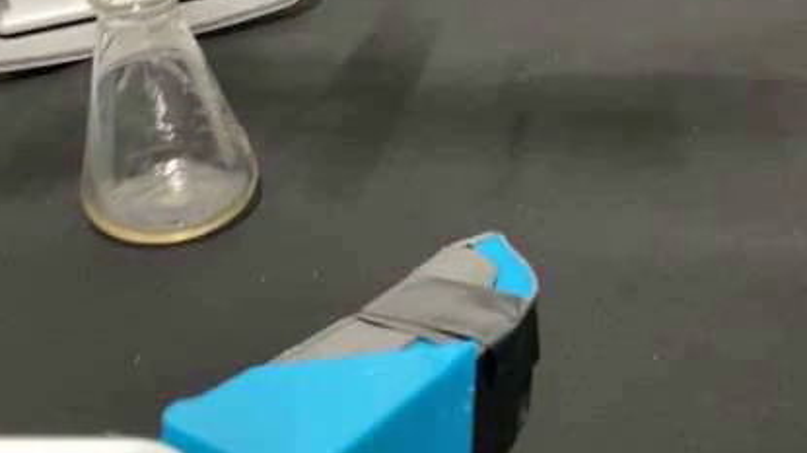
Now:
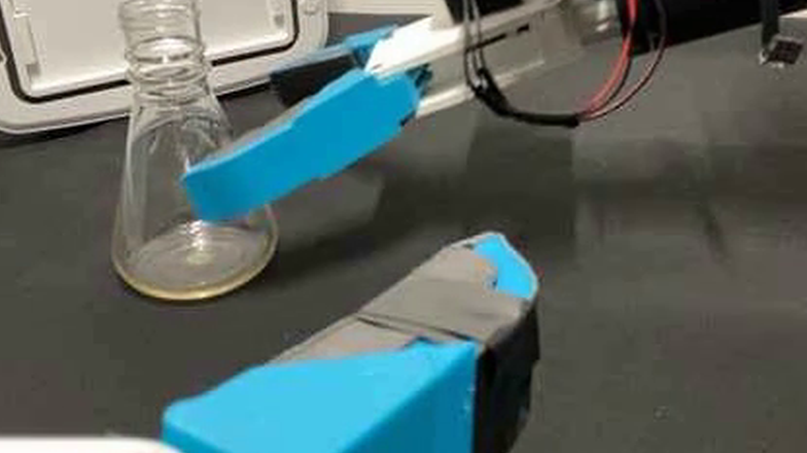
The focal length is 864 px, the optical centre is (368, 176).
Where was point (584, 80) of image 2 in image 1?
[581, 15]
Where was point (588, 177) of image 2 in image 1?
[588, 111]
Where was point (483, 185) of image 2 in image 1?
[476, 122]
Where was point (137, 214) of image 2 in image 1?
[105, 153]
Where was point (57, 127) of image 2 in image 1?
[30, 66]
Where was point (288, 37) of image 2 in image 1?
out of view
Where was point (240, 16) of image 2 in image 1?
out of view
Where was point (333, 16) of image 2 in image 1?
out of view
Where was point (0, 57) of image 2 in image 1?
out of view
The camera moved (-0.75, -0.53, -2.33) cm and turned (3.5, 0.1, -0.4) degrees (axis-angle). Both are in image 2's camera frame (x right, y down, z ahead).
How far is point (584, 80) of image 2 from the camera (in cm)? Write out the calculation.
Same point in image 1: (581, 15)
Lens distortion: small
With the camera's turn undone = (581, 15) rotated by (-3.5, -0.1, 0.4) degrees = (578, 71)
Shift in y = 71 - 80 = -9 px, too small to triangulate
Depth ≈ 64.3 cm
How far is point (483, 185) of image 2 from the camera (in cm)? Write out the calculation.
Same point in image 1: (476, 122)
Lens distortion: small
With the camera's turn undone = (476, 122) rotated by (-3.5, -0.1, 0.4) degrees = (474, 176)
Shift in x = 474 - 483 = -9 px, too small to triangulate
Depth ≈ 49.5 cm
